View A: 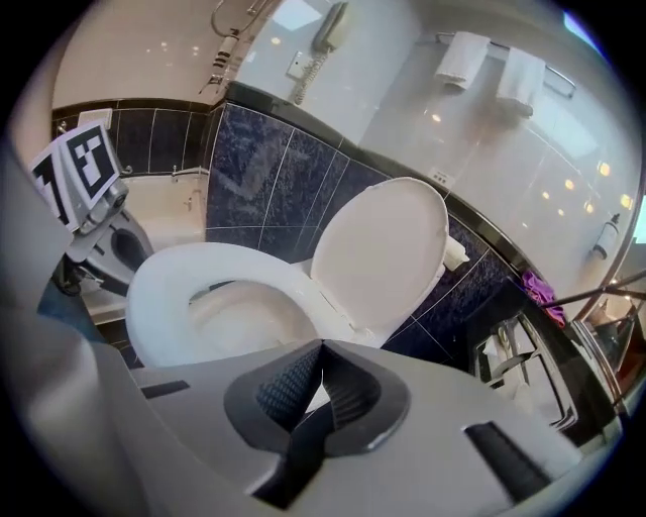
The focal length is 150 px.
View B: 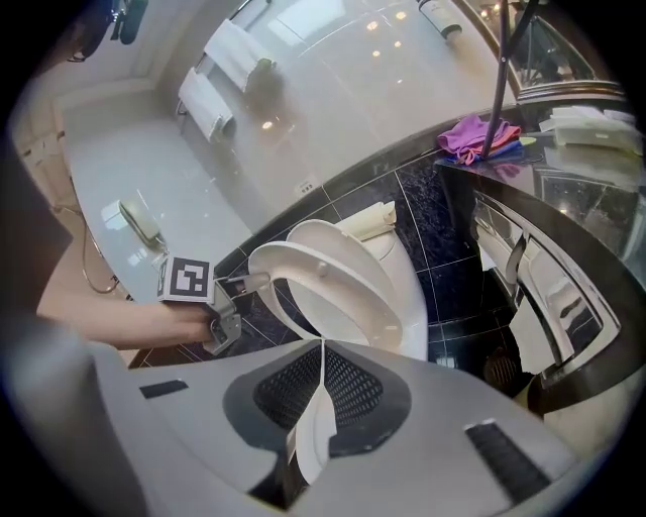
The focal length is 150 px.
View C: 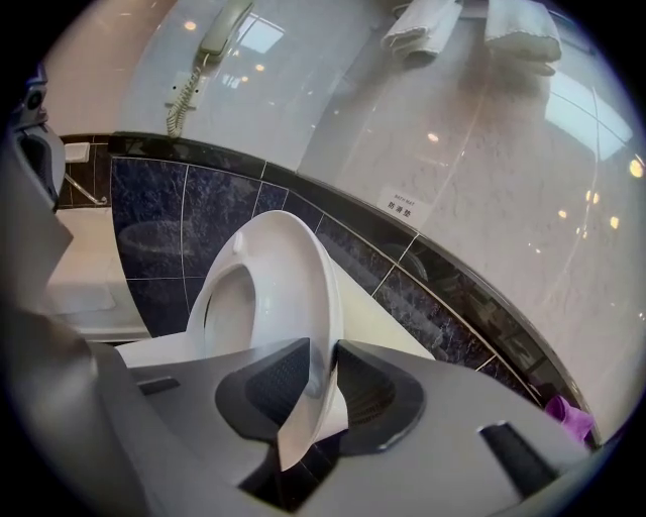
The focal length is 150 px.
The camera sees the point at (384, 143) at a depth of 265 millimeters.
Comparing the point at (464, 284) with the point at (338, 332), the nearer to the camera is the point at (338, 332).
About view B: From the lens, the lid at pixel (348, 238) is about 359 millimeters away.
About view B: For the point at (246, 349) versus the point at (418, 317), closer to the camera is the point at (418, 317).
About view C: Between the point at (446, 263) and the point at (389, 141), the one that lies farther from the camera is the point at (389, 141).
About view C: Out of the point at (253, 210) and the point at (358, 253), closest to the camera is the point at (358, 253).
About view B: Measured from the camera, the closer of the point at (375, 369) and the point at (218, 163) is the point at (375, 369).
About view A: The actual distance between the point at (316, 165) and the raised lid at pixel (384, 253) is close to 468 millimeters.
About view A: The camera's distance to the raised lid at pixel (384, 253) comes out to 411 millimeters.
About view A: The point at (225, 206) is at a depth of 464 millimeters.
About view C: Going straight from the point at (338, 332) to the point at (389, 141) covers 362 millimeters.
